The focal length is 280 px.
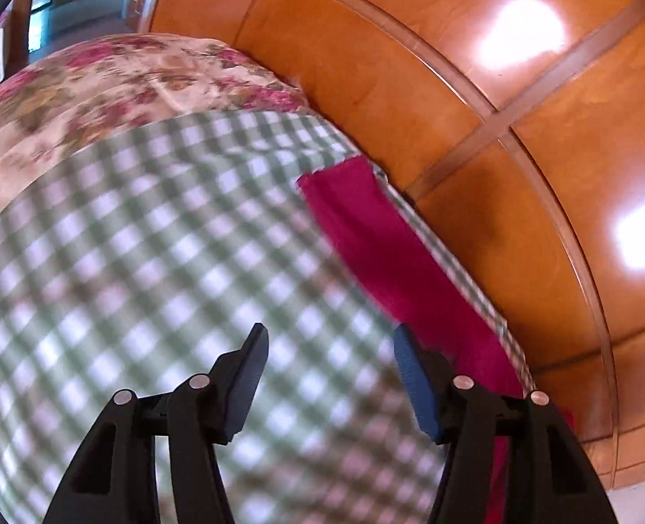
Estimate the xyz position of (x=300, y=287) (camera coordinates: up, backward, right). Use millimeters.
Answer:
(-16, -179, -14)

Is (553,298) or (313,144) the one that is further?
(553,298)

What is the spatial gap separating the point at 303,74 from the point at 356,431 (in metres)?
0.420

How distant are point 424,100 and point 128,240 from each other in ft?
1.052

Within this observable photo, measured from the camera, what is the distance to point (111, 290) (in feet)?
0.385

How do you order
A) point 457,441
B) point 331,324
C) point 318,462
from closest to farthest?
1. point 457,441
2. point 318,462
3. point 331,324

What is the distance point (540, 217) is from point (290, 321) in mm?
309

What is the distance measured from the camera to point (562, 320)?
291 millimetres

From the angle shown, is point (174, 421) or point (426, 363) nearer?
point (174, 421)

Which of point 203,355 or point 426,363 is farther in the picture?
point 203,355

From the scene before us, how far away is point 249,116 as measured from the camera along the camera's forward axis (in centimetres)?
21.4

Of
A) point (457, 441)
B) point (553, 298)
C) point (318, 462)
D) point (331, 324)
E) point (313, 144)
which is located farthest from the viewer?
point (553, 298)

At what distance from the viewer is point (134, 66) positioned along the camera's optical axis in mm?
167

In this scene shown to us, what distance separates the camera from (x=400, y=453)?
0.162m

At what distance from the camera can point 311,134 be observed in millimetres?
246

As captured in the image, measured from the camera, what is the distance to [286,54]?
1.053 feet

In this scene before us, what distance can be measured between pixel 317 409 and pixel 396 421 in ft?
0.203

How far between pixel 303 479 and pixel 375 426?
2.41 inches

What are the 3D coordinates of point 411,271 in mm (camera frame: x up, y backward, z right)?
(-8, -227, 76)

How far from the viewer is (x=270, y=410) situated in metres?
0.141

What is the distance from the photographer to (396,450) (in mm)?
161

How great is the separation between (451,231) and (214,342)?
326 mm

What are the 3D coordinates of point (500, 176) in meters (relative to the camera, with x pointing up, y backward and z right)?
(0.101, -0.264, 0.208)
